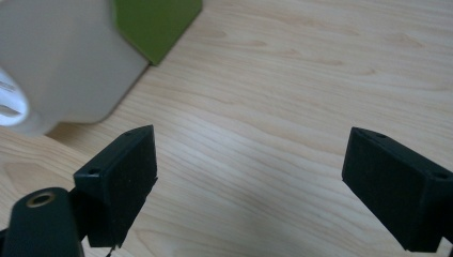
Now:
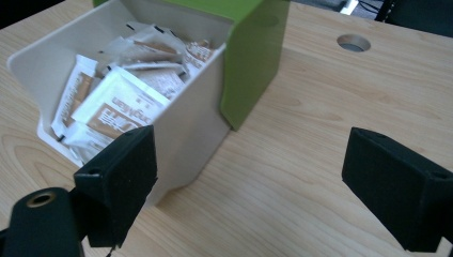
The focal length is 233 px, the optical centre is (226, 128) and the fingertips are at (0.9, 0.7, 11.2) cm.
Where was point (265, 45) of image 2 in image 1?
out of view
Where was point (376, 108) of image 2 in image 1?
[300, 32]
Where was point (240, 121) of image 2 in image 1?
[160, 55]
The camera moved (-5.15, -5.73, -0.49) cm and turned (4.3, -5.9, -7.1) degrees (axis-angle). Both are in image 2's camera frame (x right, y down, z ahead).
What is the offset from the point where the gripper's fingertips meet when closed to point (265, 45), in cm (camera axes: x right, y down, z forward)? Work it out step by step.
Match in image 1: out of view, so can't triangulate
Depth by eye ≈ 23.0 cm
Right of the camera = (x - centre x) * depth / focal length = (265 - 226) * 23.0 / 233 = 3.8 cm
Down from the camera = (y - centre y) * depth / focal length = (45 - 128) * 23.0 / 233 = -8.2 cm
Offset = (right, down, depth) - fingertips = (3.8, -8.2, 23.0) - (0.9, 0.7, 11.2) = (2.9, -8.9, 11.8) cm
Between the fingers? no
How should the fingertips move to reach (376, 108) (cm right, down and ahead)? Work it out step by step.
Match in image 1: (300, 32)
Lens distortion: small
Without the rotation = (300, 32) rotated by (-4.3, 5.9, 7.1) degrees = (336, 60)
Shift in y = 60 - 108 = -48 px
Pixels from centre = 60 - 128 = -68 px
Depth = (focal length * move down - pixels from centre * move ahead) / shift = (233 * (-5.73) - (-68) * (-0.49)) / (-48) = (-1335.09 - 33.32) / (-48) = -1368.41 / (-48) = 28.5 cm
Right of the camera ≈ 18.6 cm
Down from the camera ≈ -2.4 cm
Offset = (right, down, depth) - fingertips = (18.6, -2.4, 28.5) - (0.9, 0.7, 11.2) = (17.7, -3.1, 17.3) cm
Between the fingers? no
